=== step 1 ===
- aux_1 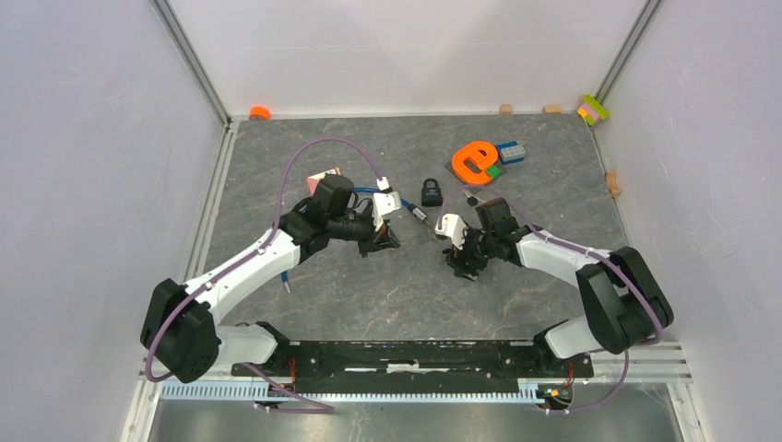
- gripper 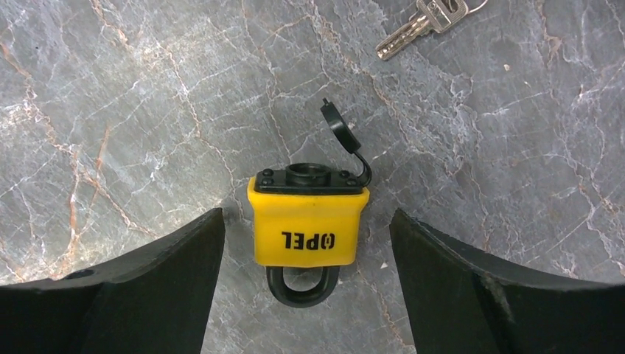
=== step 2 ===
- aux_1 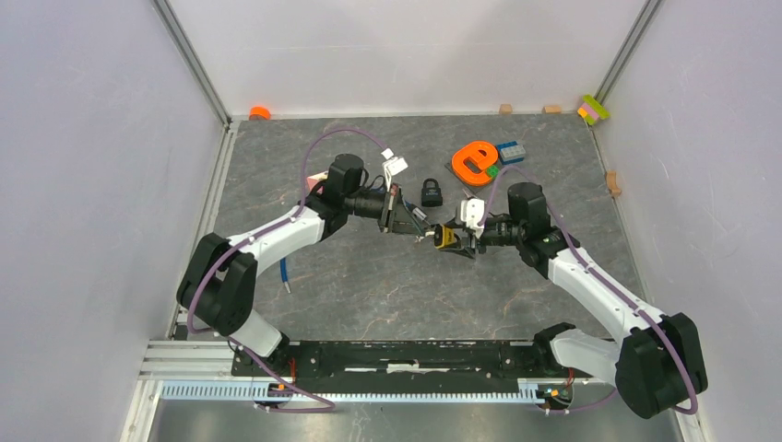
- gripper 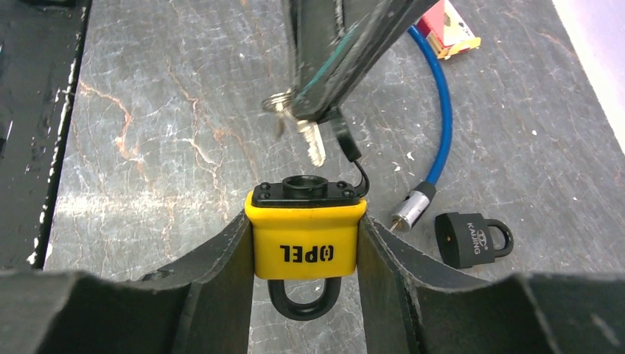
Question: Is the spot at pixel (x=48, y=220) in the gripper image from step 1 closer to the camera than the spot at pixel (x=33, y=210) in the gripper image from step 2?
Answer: yep

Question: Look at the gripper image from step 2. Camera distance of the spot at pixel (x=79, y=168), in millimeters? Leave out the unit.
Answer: 284

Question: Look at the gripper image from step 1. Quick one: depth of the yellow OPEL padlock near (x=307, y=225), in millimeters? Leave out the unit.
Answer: 128

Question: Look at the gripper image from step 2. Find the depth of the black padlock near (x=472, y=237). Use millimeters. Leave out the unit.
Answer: 319

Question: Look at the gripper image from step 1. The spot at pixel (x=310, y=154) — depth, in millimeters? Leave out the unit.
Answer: 150

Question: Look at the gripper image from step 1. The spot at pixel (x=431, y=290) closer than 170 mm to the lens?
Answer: yep

